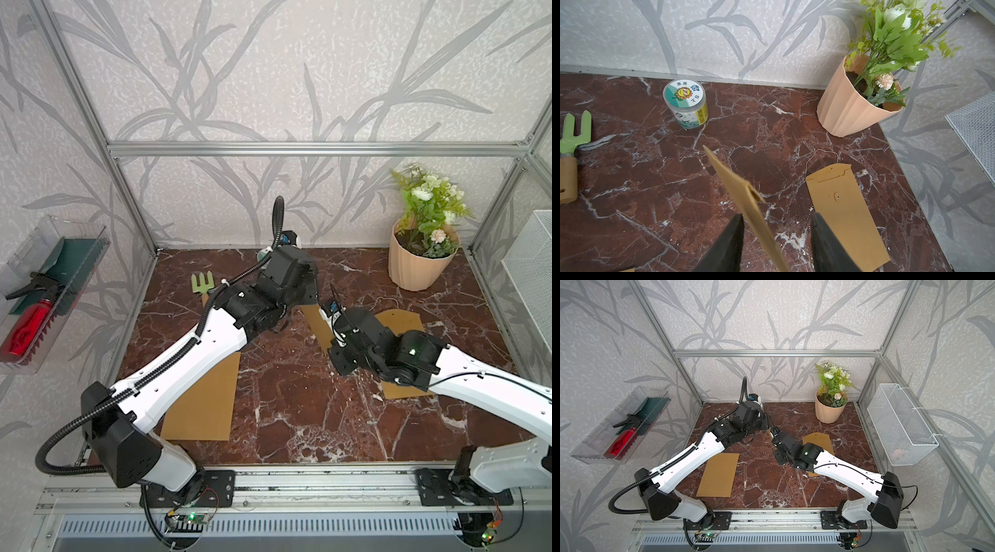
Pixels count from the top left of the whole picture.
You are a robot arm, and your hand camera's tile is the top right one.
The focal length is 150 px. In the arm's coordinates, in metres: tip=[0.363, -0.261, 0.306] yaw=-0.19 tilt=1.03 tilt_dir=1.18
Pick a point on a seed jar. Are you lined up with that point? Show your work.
Seed jar: at (685, 105)
Where the gripper would land if it went straight down: (735, 227)
Error right in the image ≈ -0.142 m
Error up in the image ≈ 0.217 m
Image right, in the arm's axes = (cos(yaw), sin(yaw)) = (cos(-0.19), sin(-0.19)) = (0.982, -0.189)
Image up, in the arm's axes = (-sin(yaw), cos(yaw)) = (0.189, 0.982)
Move = error right × image right + error up × image up = -0.142 × (0.982, -0.189) + 0.217 × (0.189, 0.982) = (-0.098, 0.240) m
New position = tip + move = (0.363, -0.261) + (-0.098, 0.240) = (0.265, -0.021) m
Distance to move = √((-0.098)² + 0.240²) = 0.259 m
Lined up (within 0.02 m)? 0.259 ≥ 0.02, so no
